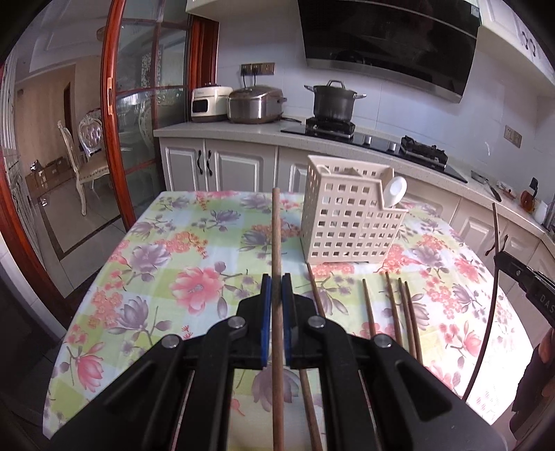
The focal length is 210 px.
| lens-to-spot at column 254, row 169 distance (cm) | 90 |
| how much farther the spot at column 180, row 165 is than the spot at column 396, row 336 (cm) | 86 |
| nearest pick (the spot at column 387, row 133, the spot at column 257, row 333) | spot at column 257, row 333 |
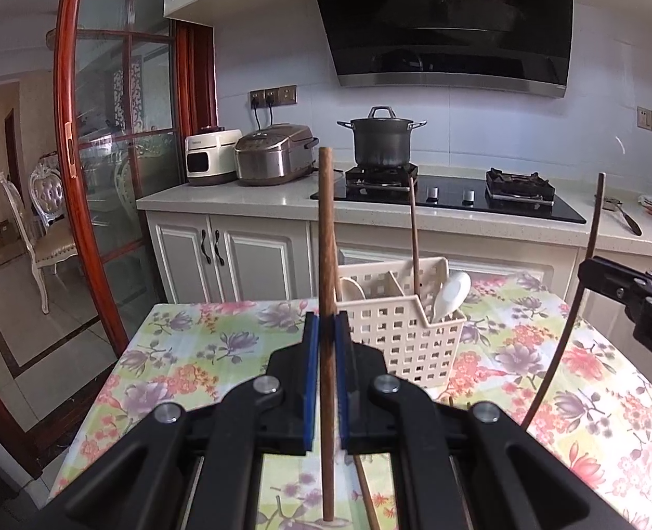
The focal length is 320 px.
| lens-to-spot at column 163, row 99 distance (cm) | 133 |
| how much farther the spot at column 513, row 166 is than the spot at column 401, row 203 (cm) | 26 |
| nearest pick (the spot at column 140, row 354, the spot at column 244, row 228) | spot at column 140, row 354 |
